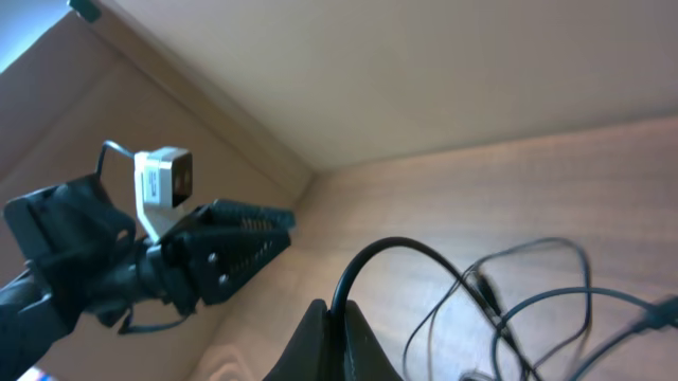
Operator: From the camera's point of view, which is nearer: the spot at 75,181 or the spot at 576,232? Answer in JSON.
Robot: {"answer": "spot at 75,181"}
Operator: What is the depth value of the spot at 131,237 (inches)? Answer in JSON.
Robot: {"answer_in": 12.4}
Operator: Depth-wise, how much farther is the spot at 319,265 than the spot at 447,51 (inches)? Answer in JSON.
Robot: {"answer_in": 10.3}
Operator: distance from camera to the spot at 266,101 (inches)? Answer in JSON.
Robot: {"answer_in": 36.4}
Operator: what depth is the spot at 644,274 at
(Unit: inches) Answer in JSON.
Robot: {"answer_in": 13.8}
